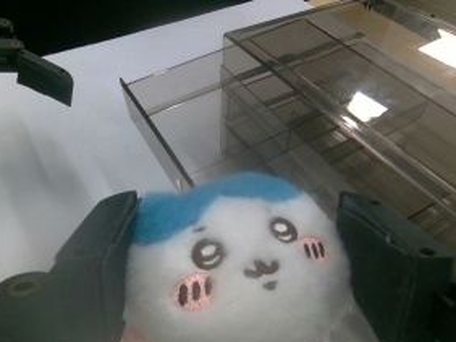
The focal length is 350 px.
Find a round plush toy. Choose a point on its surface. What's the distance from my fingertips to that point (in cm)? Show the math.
Where the fingertips would meet: pixel (234, 214), depth ~ 11.2 cm
Round plush toy: pixel (238, 273), depth ~ 6.9 cm
Ahead = object depth - fingertip depth = 6.9 - 11.2 = -4.3 cm
Right of the fingertips ~ -0.3 cm
Down from the fingertips ~ 0.9 cm
Distance = sqrt(ahead**2 + right**2 + down**2) = sqrt((-4.3)**2 + (-0.3)**2 + 0.9**2) = 4.4 cm
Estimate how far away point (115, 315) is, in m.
0.073
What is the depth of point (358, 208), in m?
0.084
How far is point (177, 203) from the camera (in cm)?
8.3
